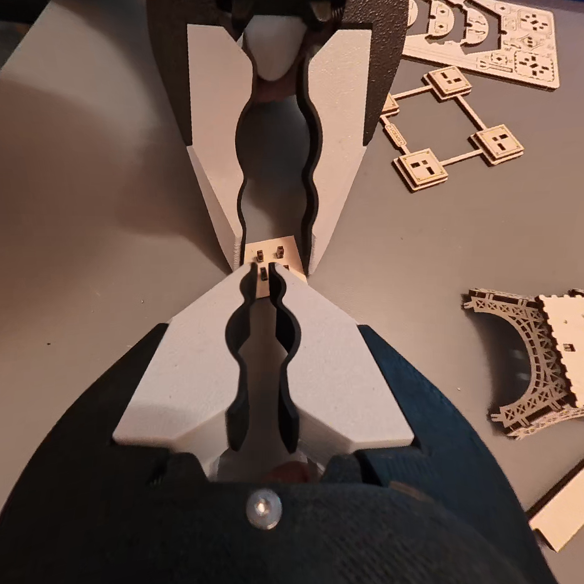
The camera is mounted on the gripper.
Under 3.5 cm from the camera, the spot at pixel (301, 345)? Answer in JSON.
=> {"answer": false}
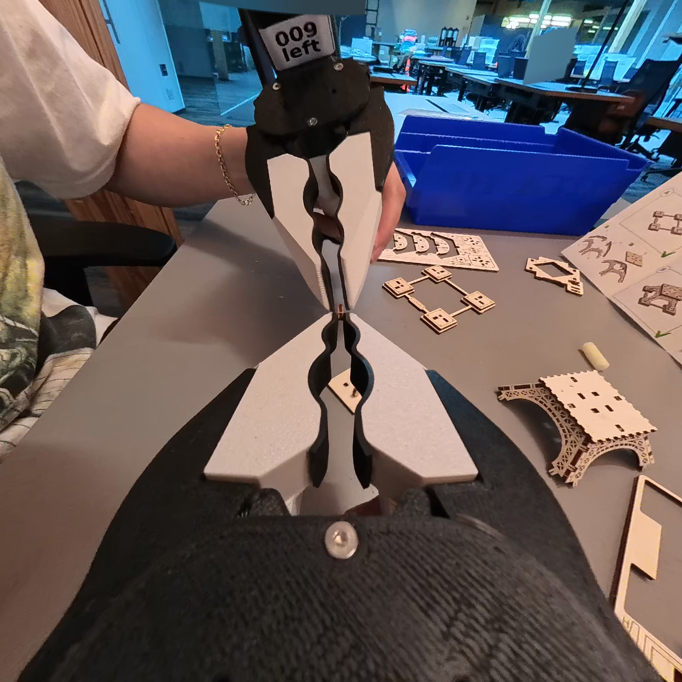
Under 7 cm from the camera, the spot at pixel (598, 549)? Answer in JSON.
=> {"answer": false}
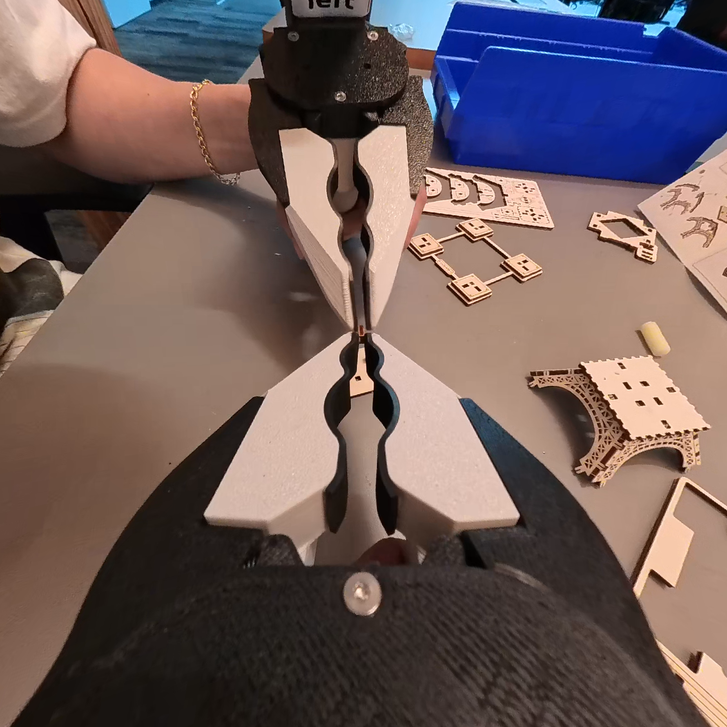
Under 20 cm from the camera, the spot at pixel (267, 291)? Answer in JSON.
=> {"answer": false}
